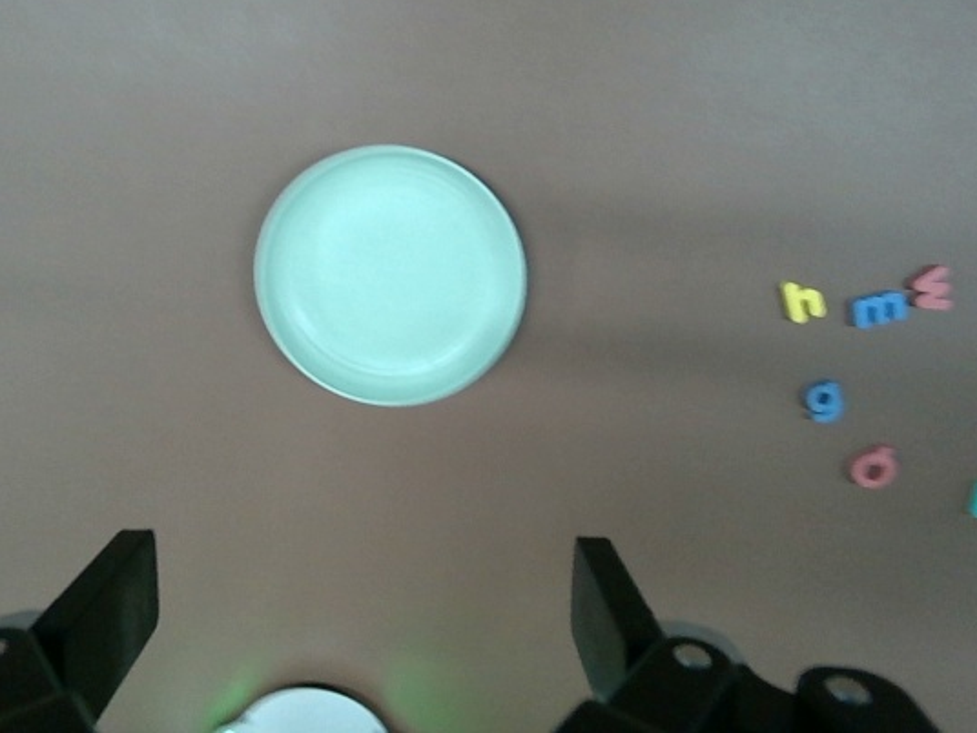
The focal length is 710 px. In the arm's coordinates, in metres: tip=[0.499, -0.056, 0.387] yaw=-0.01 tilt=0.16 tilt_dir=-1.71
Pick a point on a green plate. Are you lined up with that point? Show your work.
Green plate: at (389, 272)
Spot straight below the gripper: (409, 257)
Gap right in the image ≈ -0.016 m
Gap up in the image ≈ -0.012 m
Image right, in the arm's axes = (cos(yaw), sin(yaw)) = (cos(-0.01), sin(-0.01)) = (1.000, -0.010)
Image up, in the arm's axes = (-sin(yaw), cos(yaw)) = (0.010, 1.000)
Move = gap right × image right + gap up × image up = -0.016 × (1.000, -0.010) + (-0.012) × (0.010, 1.000) = (-0.016, -0.012) m
Goal = tip + move = (0.499, -0.056) + (-0.016, -0.012) = (0.483, -0.068) m
Length of the move = √((-0.016)² + (-0.012)²) = 0.02000 m
Lined up (within 0.02 m)? 0.02000 ≥ 0.02, so no
